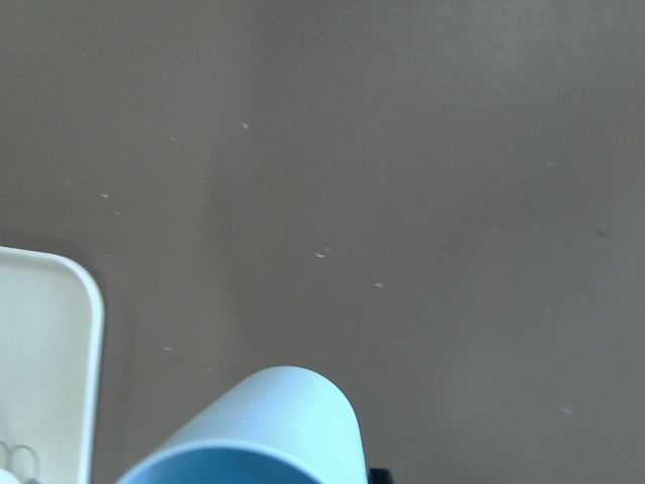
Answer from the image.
* **depth to the surface at (x=152, y=71):** 27 centimeters
* **the surface at (x=472, y=289) camera range:** 25 centimeters
* **the surface at (x=188, y=167) distance to camera:** 27 centimeters
* **the surface at (x=411, y=107) to the surface at (x=192, y=221) straight line:** 14 centimeters
* **the surface at (x=374, y=301) depth (from camera):** 25 centimeters
* **the surface at (x=411, y=107) distance from lens:** 25 centimeters
